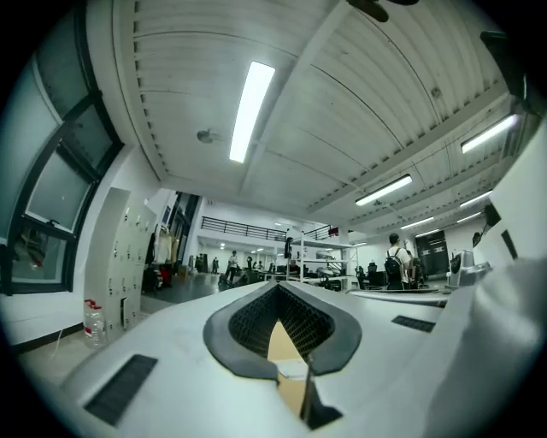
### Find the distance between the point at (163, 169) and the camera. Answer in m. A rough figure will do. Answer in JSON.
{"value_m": 2.1}

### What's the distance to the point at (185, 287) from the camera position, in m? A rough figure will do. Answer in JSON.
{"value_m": 3.1}

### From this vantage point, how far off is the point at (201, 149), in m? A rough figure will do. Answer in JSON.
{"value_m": 1.8}

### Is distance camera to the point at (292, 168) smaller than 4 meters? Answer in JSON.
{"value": true}

